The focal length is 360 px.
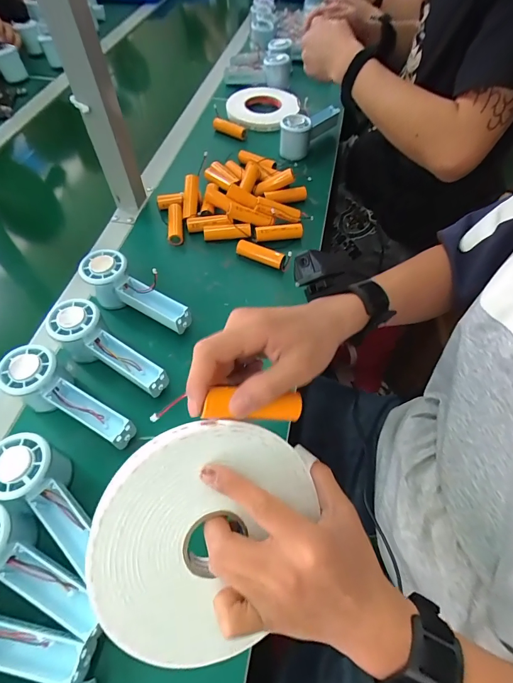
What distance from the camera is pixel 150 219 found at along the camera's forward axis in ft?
1.888

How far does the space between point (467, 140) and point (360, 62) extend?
19.5 cm

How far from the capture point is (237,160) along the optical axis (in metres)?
0.644

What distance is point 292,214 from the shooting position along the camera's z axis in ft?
1.837

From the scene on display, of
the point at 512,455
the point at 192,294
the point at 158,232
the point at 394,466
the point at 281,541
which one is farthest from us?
the point at 158,232

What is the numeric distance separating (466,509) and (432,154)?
0.428 meters

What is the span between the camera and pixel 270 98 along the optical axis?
79.9cm

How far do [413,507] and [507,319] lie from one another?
20.2cm

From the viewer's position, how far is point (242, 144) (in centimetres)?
71.3

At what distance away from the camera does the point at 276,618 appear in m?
0.221

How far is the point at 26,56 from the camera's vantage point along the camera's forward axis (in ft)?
2.972

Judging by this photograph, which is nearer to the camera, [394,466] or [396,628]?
[396,628]

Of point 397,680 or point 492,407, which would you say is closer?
point 397,680

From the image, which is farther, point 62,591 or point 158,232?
point 158,232

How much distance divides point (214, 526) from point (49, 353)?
27.0 centimetres

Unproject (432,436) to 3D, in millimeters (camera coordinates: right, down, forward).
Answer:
(199, 108, 410)

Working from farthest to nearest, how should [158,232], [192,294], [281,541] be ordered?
[158,232] → [192,294] → [281,541]

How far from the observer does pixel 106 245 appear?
56.6 centimetres

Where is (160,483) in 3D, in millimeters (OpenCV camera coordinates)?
(-59, 88, 224)

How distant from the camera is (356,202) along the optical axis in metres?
0.731

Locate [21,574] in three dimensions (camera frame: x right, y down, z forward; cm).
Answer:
(-19.6, 19.5, 30.2)

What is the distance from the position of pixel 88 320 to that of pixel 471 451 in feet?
1.341

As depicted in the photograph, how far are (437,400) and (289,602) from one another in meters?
0.257
